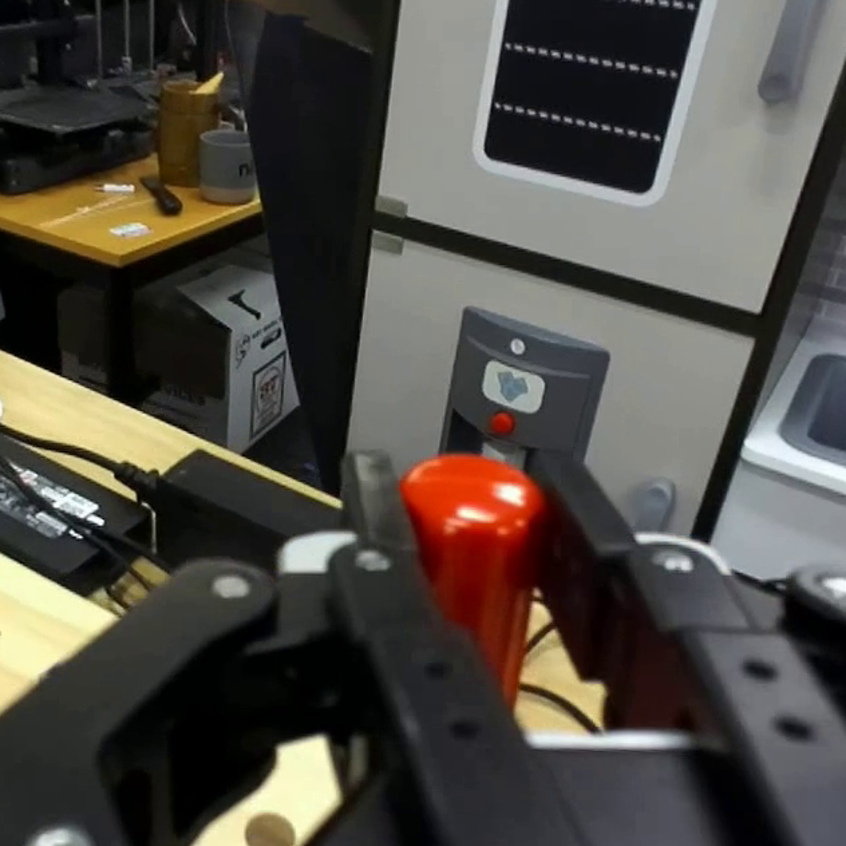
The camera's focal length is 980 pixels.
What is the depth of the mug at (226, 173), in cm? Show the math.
Real size: about 10.4 cm
Edge pixels: (225, 128), (228, 203)
Size in pixels = sqrt((228 - 225)^2 + (203 - 128)^2) = 75 px
Distance from the camera = focal length * real size / size in pixels = 980 * 10.4 / 75 = 135.9 cm
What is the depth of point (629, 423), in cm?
67.0
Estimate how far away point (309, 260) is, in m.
1.187
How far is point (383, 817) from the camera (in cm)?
8.7
